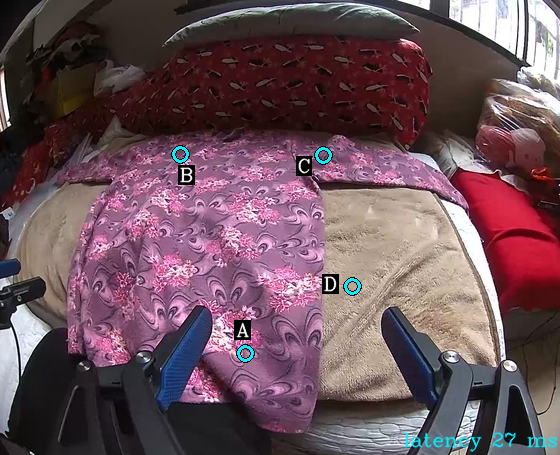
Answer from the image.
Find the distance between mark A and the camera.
19.8 cm
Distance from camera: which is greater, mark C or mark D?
mark C
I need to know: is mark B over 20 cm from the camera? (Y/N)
Y
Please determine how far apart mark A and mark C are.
37.1 cm
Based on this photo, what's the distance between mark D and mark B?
42.5 cm
